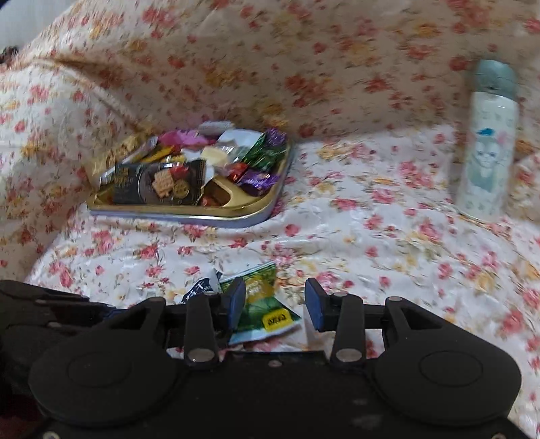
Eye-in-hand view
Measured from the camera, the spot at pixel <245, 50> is 10.6 in away.
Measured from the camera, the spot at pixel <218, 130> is 13.5 in away.
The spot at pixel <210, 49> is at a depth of 10.7 in.
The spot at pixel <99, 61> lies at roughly 11.5 in from the camera.
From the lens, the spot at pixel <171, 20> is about 9.1 in away.
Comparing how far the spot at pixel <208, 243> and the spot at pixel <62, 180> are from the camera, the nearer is the spot at pixel <208, 243>.
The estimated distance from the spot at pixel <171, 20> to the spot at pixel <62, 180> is 12.1 in.
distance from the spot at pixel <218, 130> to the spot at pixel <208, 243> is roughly 7.0 in
